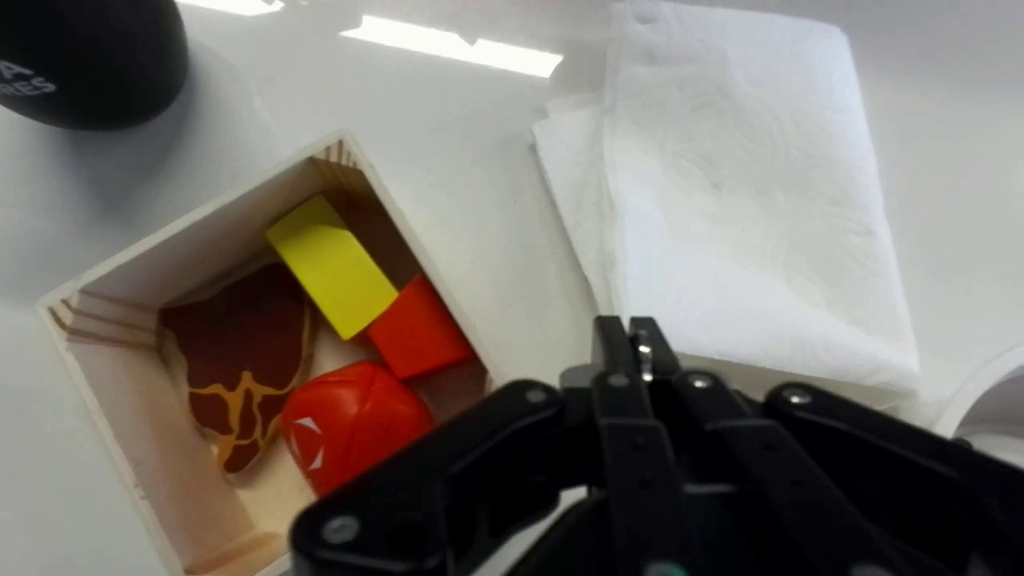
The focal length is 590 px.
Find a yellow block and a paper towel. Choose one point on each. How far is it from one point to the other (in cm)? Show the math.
Yellow block: at (346, 285), depth ≈ 24.7 cm
Paper towel: at (713, 173), depth ≈ 27.7 cm
Gap across the image ≈ 17.2 cm
Depth gap = 27.7 - 24.7 = 3.0 cm
Total distance = √(gap across the image² + depth gap²) = √(17.2² + 3.0²) = 17.5 cm
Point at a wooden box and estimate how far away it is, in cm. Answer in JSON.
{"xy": [218, 518], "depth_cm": 23.5}
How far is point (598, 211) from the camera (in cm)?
27.2
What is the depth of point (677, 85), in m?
0.28
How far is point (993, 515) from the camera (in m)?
0.09
